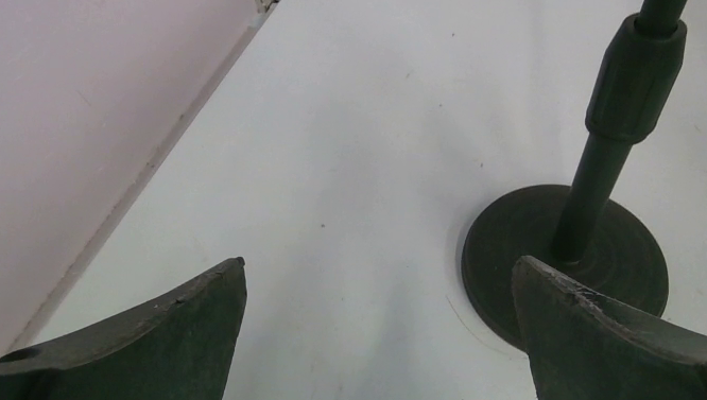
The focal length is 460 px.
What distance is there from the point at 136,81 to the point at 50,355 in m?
0.376

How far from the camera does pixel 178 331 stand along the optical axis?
10.3 cm

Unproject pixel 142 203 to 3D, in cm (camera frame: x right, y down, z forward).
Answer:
(-14.9, 0.3, 33.4)

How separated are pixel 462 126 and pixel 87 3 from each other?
292mm

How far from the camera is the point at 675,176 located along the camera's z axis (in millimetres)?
285

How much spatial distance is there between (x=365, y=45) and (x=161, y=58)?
0.187m

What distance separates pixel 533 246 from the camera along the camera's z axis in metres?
0.244

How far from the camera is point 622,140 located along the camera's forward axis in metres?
0.165

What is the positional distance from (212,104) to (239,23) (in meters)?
0.183

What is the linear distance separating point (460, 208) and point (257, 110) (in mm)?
193

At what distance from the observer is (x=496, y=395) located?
216 millimetres

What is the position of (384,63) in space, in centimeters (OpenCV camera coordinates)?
(2.9, -12.1, 40.7)

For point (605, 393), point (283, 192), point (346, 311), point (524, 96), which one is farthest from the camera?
point (524, 96)

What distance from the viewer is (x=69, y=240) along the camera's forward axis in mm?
362

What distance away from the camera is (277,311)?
26.3cm

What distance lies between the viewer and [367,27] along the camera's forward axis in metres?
0.452

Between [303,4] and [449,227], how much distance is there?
0.329 meters

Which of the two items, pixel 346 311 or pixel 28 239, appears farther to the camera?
pixel 28 239

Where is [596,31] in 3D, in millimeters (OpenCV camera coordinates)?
(219, -152, 399)

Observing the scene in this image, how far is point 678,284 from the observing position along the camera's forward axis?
9.35 inches

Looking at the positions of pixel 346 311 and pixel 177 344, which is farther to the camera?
pixel 346 311

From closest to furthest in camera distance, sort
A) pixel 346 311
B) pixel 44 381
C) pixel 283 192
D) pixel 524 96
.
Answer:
pixel 44 381 < pixel 346 311 < pixel 283 192 < pixel 524 96

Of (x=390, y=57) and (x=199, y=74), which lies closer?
(x=390, y=57)
